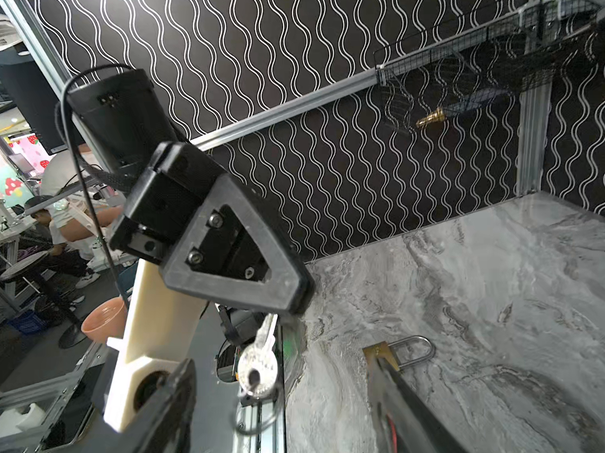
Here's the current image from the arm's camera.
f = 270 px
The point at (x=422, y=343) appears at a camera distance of 495 mm.
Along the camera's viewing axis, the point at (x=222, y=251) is 144 mm out.
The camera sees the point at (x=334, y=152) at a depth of 697 mm.
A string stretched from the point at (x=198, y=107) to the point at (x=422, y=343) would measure 656 mm.
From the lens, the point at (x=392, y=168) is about 738 mm away.
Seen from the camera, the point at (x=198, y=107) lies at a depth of 603 mm.
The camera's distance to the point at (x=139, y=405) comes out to 135 mm.
